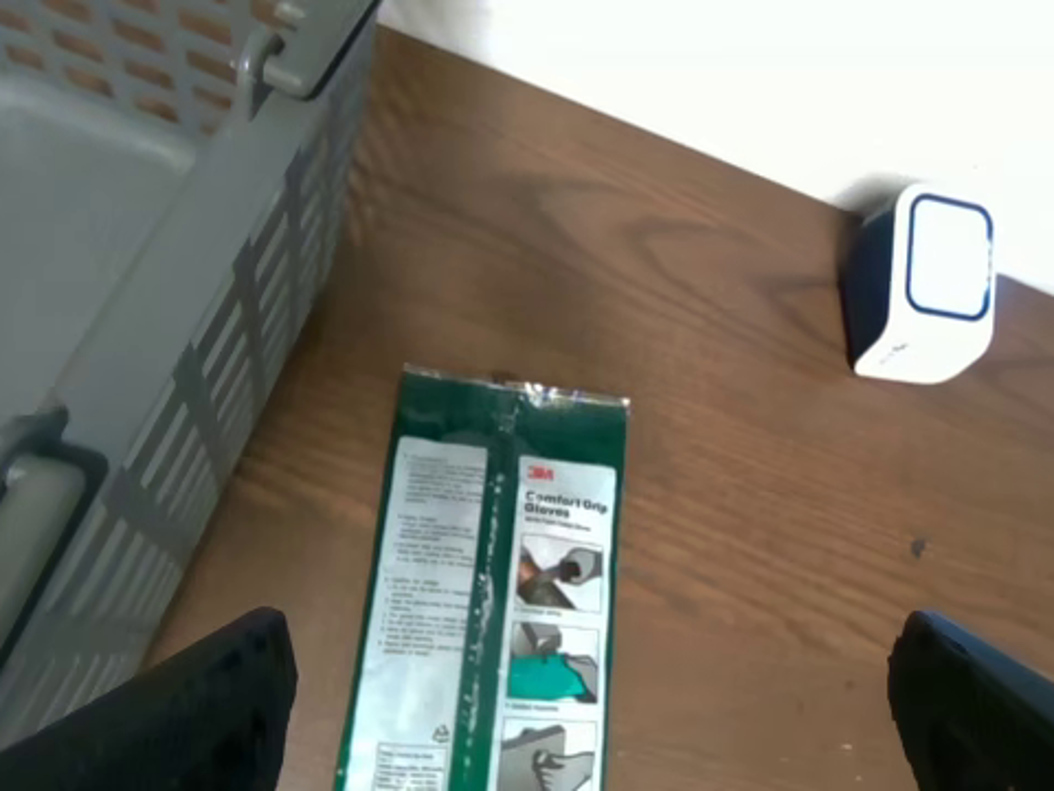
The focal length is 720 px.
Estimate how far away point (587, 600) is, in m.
0.414
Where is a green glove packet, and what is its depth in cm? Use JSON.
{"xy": [506, 594], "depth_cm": 40.3}
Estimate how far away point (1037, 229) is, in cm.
56.7
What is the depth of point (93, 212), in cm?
40.1
